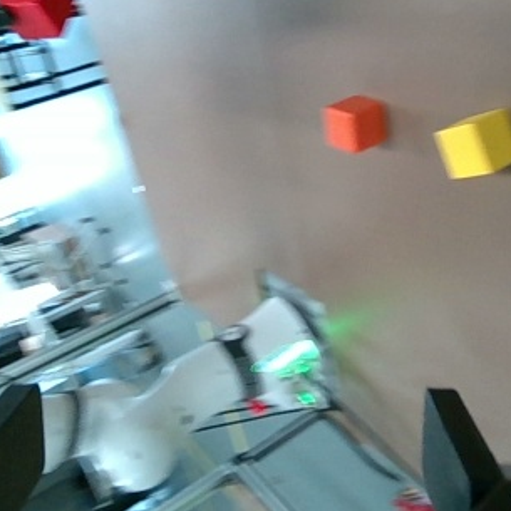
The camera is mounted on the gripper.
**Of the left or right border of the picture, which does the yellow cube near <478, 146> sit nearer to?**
Right

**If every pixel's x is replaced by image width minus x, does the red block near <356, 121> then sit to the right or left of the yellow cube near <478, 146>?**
Right

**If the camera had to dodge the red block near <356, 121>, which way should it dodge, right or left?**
Left

